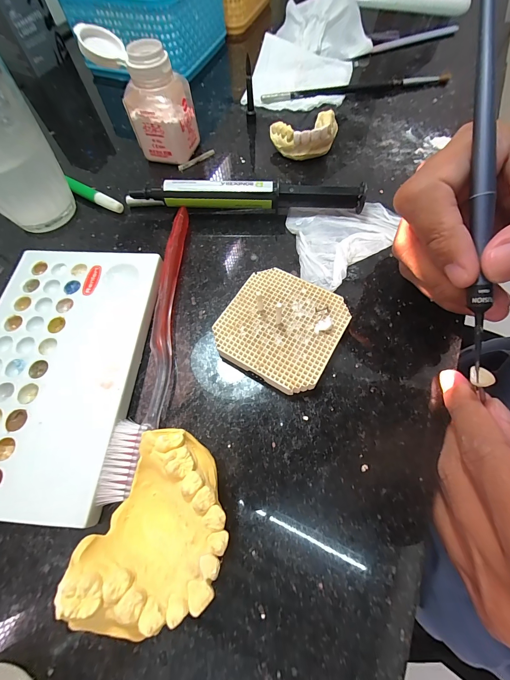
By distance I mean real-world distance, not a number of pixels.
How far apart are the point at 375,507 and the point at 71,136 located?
53.3 cm

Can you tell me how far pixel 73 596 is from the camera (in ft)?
0.303

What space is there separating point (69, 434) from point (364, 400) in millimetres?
150

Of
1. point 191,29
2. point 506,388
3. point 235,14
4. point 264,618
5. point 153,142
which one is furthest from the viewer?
point 235,14

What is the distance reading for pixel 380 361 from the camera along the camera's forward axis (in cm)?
16.2

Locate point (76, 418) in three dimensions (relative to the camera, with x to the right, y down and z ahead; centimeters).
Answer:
(-8.9, 3.9, 14.3)

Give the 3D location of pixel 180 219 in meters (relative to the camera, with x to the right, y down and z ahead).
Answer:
(-0.053, -0.085, 0.202)

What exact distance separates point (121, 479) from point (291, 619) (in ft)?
0.298

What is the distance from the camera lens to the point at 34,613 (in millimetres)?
119

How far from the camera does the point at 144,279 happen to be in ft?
0.598

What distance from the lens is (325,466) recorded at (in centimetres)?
14.0

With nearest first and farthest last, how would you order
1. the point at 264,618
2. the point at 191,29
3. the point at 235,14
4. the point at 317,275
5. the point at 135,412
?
the point at 264,618 → the point at 135,412 → the point at 317,275 → the point at 191,29 → the point at 235,14

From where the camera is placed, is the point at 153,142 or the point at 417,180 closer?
the point at 417,180

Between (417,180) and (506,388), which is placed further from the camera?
(506,388)

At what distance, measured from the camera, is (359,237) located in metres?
0.202

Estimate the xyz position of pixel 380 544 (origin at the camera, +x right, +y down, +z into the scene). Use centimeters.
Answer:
(5.5, 8.9, 12.5)

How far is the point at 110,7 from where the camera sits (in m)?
0.262

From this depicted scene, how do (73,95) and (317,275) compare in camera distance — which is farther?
(73,95)

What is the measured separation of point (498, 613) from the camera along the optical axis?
4.01 inches

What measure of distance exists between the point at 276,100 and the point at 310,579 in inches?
14.49

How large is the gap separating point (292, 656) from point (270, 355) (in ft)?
0.400

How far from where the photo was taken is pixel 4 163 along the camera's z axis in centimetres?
17.0

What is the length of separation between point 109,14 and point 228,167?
0.197 m
